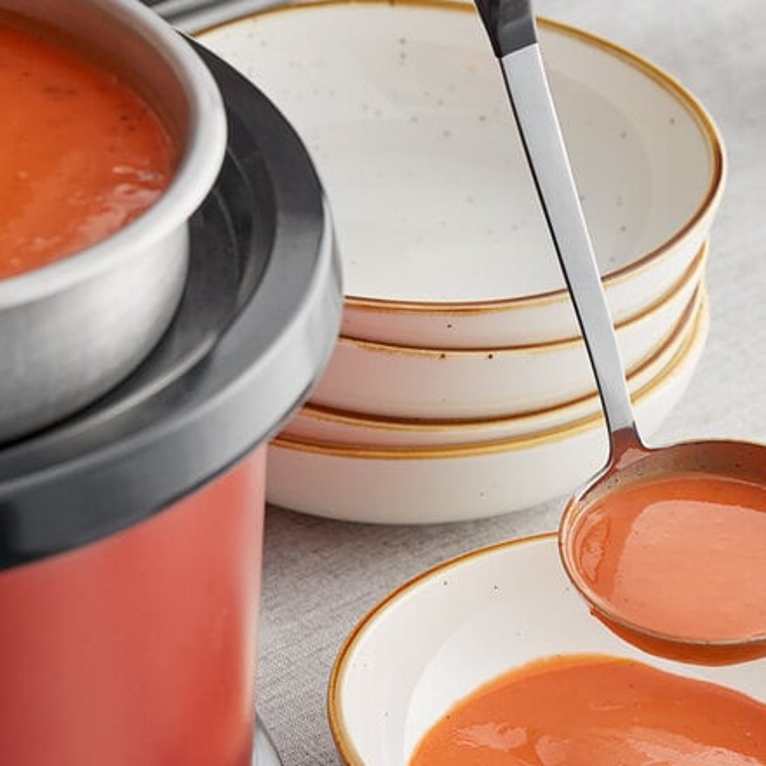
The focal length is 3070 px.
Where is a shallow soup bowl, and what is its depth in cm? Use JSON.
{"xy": [470, 166], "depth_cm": 100.9}
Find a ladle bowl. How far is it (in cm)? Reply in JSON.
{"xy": [726, 467], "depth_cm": 81.6}
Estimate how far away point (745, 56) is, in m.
1.15
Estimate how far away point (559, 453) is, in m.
0.86
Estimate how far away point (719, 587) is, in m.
0.78
